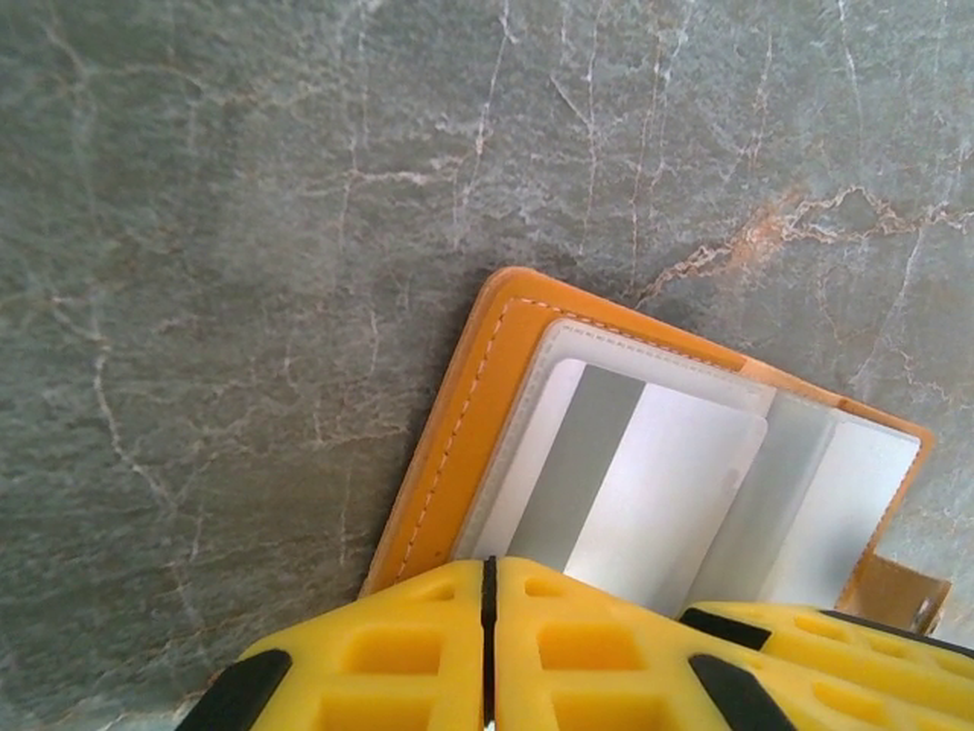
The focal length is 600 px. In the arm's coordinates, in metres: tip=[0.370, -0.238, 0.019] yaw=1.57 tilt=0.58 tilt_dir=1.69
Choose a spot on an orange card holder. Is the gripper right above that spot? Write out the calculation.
Orange card holder: at (454, 434)
Going straight down, the gripper lands at: (463, 562)
Error right in the picture ≈ -0.004 m
Error up in the picture ≈ 0.028 m
Picture right, in the arm's axes = (cos(yaw), sin(yaw)) = (cos(1.57), sin(1.57)) = (0.001, 1.000)
Picture up, in the arm's axes = (-sin(yaw), cos(yaw)) = (-1.000, 0.001)
Move = error right × picture right + error up × picture up = -0.004 × (0.001, 1.000) + 0.028 × (-1.000, 0.001) = (-0.028, -0.004) m
Target = tip + move = (0.370, -0.238) + (-0.028, -0.004) = (0.342, -0.242) m
Distance to move = √((-0.028)² + (-0.004)²) = 0.028 m
Lined up (within 0.02 m)? 0.028 ≥ 0.02, so no
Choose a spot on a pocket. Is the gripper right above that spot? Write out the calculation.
Pocket: at (655, 488)
Going straight down, the gripper lands at: (463, 562)
Error right in the picture ≈ 0.033 m
Error up in the picture ≈ 0.008 m
Picture right, in the arm's axes = (cos(yaw), sin(yaw)) = (cos(1.57), sin(1.57)) = (0.001, 1.000)
Picture up, in the arm's axes = (-sin(yaw), cos(yaw)) = (-1.000, 0.001)
Move = error right × picture right + error up × picture up = 0.033 × (0.001, 1.000) + 0.008 × (-1.000, 0.001) = (-0.008, 0.033) m
Target = tip + move = (0.370, -0.238) + (-0.008, 0.033) = (0.362, -0.205) m
Distance to move = √((-0.008)² + 0.033²) = 0.034 m
Lined up (within 0.02 m)? 0.034 ≥ 0.02, so no
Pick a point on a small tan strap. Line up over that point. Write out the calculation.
Small tan strap: at (898, 585)
Going straight down, the gripper lands at: (463, 562)
Error right in the picture ≈ 0.124 m
Error up in the picture ≈ -0.051 m
Picture right, in the arm's axes = (cos(yaw), sin(yaw)) = (cos(1.57), sin(1.57)) = (0.001, 1.000)
Picture up, in the arm's axes = (-sin(yaw), cos(yaw)) = (-1.000, 0.001)
Move = error right × picture right + error up × picture up = 0.124 × (0.001, 1.000) + (-0.051) × (-1.000, 0.001) = (0.051, 0.124) m
Target = tip + move = (0.370, -0.238) + (0.051, 0.124) = (0.421, -0.114) m
Distance to move = √(0.051² + 0.124²) = 0.134 m
Lined up already (within 0.02 m)? 0.134 ≥ 0.02, so no
